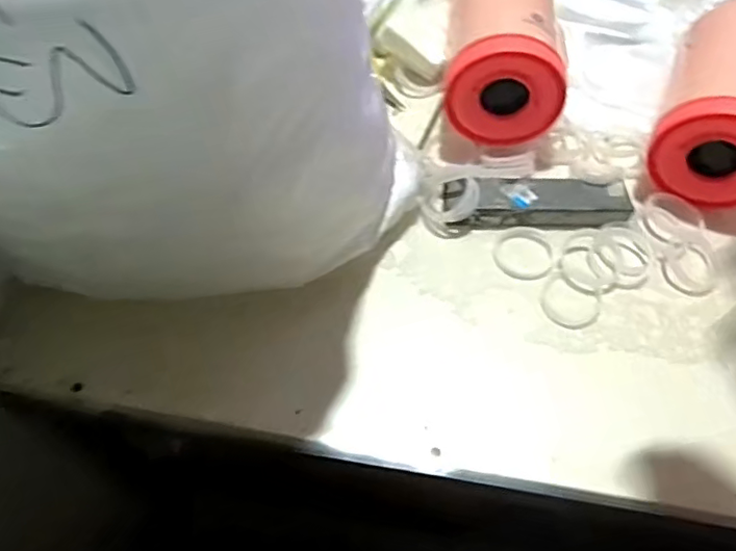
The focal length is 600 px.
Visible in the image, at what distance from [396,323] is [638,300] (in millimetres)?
238

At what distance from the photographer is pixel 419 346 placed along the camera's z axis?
1.829 feet

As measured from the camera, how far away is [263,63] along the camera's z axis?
34.5 cm

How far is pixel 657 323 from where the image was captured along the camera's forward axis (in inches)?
22.08

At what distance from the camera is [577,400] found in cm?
51.7

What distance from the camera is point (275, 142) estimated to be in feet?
1.295

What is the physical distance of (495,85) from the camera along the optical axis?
24.78 inches

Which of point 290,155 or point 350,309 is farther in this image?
point 350,309

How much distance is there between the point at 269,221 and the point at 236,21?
0.167m

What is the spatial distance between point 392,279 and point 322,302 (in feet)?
0.239

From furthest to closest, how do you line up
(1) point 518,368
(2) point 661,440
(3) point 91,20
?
(1) point 518,368 > (2) point 661,440 > (3) point 91,20

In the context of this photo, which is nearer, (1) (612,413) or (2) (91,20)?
(2) (91,20)

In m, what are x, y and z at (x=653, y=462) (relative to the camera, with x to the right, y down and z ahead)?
(0.234, 0.153, 0.481)

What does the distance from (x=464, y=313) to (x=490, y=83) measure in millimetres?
248

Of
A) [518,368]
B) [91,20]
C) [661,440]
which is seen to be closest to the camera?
[91,20]

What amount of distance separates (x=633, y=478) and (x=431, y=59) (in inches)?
20.61

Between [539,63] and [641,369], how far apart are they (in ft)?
1.043

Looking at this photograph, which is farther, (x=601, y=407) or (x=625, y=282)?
(x=625, y=282)

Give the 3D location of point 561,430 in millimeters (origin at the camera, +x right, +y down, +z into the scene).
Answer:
(167, 134, 509)

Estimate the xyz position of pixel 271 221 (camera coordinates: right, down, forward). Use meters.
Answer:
(-0.072, -0.040, 0.456)

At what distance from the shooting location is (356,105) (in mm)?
448

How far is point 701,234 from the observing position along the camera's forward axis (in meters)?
0.611

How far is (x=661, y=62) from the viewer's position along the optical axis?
2.397 feet
